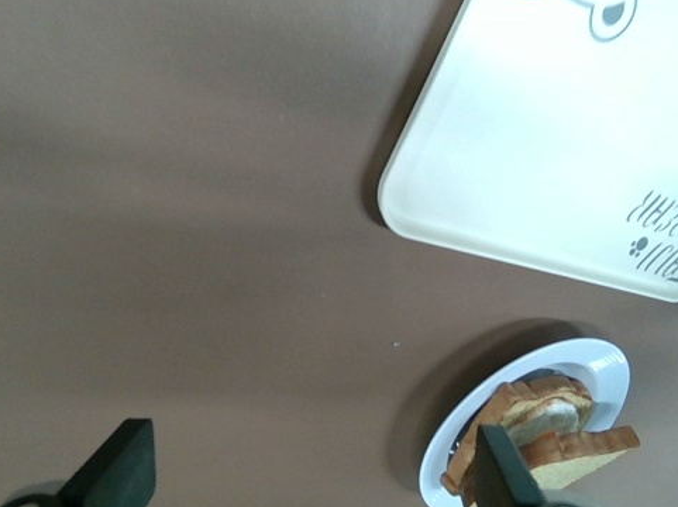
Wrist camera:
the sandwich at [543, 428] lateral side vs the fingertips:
right
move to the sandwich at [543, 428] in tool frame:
17.4 cm right / 11.8 cm down / 28.8 cm forward
